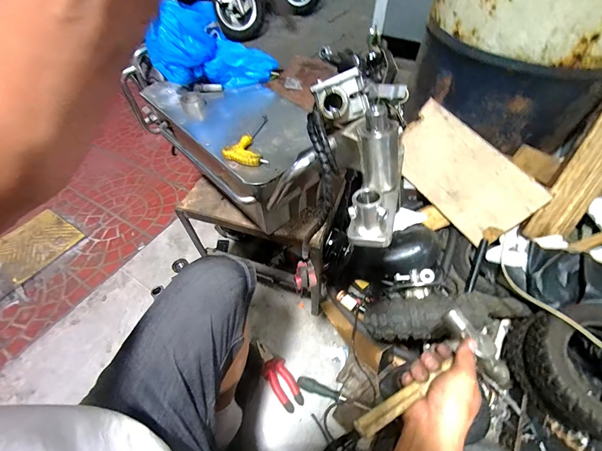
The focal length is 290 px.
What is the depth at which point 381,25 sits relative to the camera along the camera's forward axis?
1.36 metres

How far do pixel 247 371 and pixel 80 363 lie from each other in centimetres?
50.8

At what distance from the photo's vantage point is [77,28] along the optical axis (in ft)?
0.62

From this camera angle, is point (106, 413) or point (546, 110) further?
point (546, 110)

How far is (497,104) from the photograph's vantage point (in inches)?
32.36

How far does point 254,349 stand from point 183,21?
0.79m

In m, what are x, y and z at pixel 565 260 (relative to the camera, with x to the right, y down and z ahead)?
(0.685, 0.090, 0.747)

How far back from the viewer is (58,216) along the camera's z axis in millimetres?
1163

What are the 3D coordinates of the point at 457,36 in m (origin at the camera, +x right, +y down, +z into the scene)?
(0.431, -0.520, 0.793)

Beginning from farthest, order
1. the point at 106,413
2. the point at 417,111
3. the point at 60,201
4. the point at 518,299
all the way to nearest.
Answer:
the point at 60,201 → the point at 417,111 → the point at 518,299 → the point at 106,413

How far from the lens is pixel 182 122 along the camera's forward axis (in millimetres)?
592

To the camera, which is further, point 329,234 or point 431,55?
point 431,55

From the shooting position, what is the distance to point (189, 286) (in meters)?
0.42

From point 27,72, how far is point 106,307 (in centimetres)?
89.5

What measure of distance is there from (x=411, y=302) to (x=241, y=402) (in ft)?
1.48

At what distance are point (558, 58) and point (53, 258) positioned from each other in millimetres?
1636

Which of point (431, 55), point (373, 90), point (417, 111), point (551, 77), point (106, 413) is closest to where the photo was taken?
point (106, 413)

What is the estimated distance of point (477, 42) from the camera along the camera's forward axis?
29.64 inches

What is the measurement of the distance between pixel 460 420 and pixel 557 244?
0.67 metres

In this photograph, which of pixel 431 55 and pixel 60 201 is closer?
pixel 431 55

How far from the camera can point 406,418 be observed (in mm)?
358

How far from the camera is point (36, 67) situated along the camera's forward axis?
208 millimetres

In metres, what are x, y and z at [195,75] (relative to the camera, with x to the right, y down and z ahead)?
(-0.226, -0.322, 0.619)
